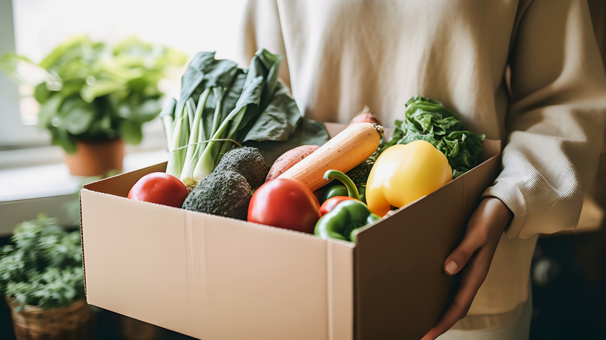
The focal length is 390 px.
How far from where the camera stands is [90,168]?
4.76 ft

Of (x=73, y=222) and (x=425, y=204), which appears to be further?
(x=73, y=222)

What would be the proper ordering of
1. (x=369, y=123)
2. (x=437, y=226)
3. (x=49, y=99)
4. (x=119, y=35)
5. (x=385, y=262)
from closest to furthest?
(x=385, y=262) → (x=437, y=226) → (x=369, y=123) → (x=49, y=99) → (x=119, y=35)

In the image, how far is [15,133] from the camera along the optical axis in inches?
62.0

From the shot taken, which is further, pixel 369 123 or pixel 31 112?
pixel 31 112

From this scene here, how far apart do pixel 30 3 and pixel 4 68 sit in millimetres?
358

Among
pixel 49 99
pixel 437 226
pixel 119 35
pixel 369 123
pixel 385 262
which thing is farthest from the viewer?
pixel 119 35

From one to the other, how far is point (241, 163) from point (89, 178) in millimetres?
1005

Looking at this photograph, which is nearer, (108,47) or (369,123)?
(369,123)

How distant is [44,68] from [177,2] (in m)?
0.66

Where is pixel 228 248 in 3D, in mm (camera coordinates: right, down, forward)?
(-98, 104, 513)

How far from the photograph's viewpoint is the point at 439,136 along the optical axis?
829 mm

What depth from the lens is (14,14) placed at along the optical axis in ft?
4.82

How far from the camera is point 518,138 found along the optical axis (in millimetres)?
818

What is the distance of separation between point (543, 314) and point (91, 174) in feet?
6.41

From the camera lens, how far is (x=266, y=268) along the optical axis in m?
0.49

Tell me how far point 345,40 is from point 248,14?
30cm

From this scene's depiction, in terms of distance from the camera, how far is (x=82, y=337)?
1.33m

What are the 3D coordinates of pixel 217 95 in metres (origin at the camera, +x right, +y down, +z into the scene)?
(-0.21, -0.18, 0.97)

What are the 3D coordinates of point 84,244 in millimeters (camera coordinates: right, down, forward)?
(-362, 123, 646)

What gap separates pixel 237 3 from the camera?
5.85ft

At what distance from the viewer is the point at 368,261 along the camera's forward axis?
45 centimetres

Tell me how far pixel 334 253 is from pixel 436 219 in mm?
215
